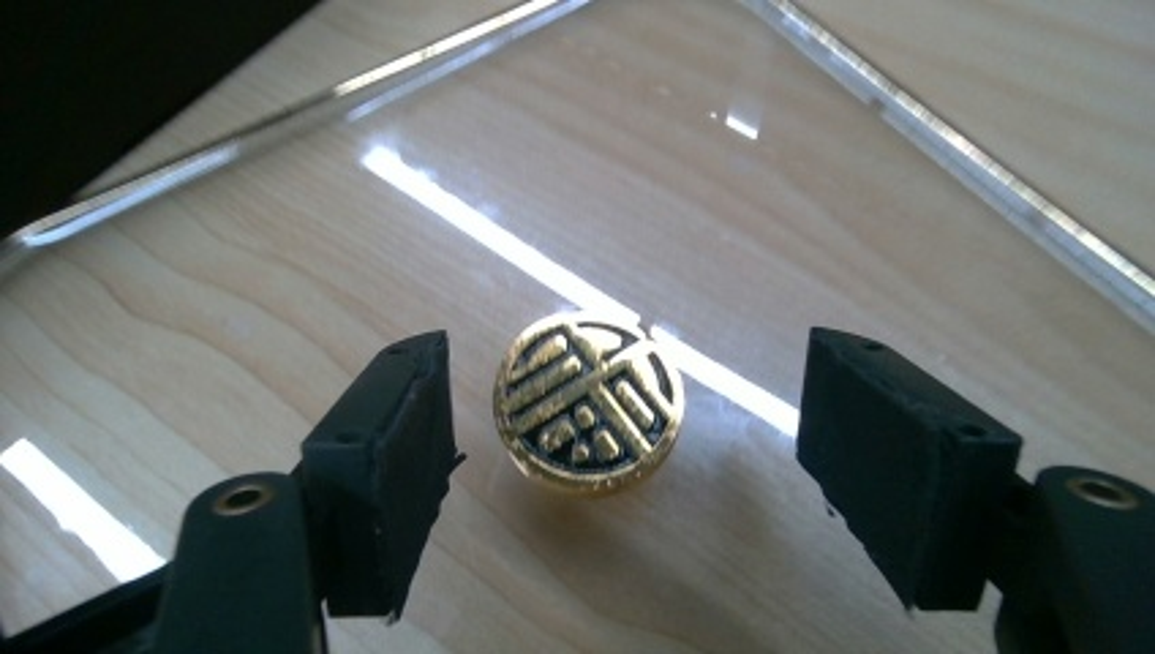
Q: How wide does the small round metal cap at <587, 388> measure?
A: around 0.032 metres
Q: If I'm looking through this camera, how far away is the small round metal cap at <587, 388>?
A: around 0.102 metres
